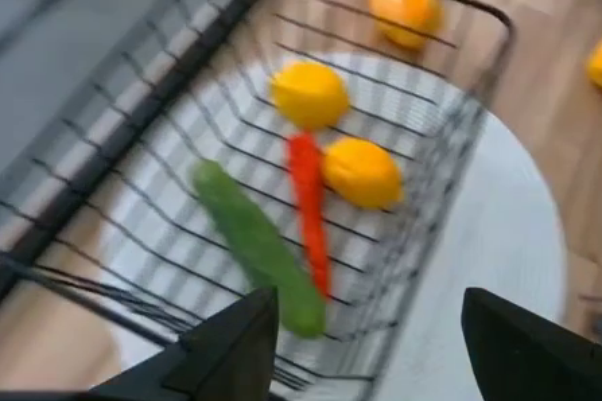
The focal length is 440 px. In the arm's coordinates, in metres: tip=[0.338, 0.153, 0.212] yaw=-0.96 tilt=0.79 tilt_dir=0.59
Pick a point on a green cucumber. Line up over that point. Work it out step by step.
Green cucumber: pixel (264, 249)
Where the gripper would land: (349, 392)
Error right in the image ≈ -0.063 m
Error up in the image ≈ 0.095 m
Image right, in the arm's axes = (cos(yaw), sin(yaw)) = (cos(-0.96), sin(-0.96)) = (0.574, -0.819)
Image up, in the arm's axes = (-sin(yaw), cos(yaw)) = (0.819, 0.574)
Move = error right · image right + error up · image up = -0.063 · (0.574, -0.819) + 0.095 · (0.819, 0.574) = (0.042, 0.106) m
Target = tip + move = (0.338, 0.153) + (0.042, 0.106) = (0.380, 0.259) m
Distance to move = √(0.042² + 0.106²) = 0.114 m
Already lined up (within 0.02 m)? 0.114 ≥ 0.02, so no
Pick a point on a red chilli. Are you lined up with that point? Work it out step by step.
Red chilli: pixel (307, 207)
Where the gripper would land: (349, 392)
Error right in the image ≈ -0.033 m
Error up in the image ≈ 0.136 m
Image right, in the arm's axes = (cos(yaw), sin(yaw)) = (cos(-0.96), sin(-0.96)) = (0.574, -0.819)
Image up, in the arm's axes = (-sin(yaw), cos(yaw)) = (0.819, 0.574)
Move = error right · image right + error up · image up = -0.033 · (0.574, -0.819) + 0.136 · (0.819, 0.574) = (0.092, 0.105) m
Target = tip + move = (0.338, 0.153) + (0.092, 0.105) = (0.430, 0.258) m
Distance to move = √(0.092² + 0.105²) = 0.140 m
Lined up (within 0.02 m)? 0.140 ≥ 0.02, so no
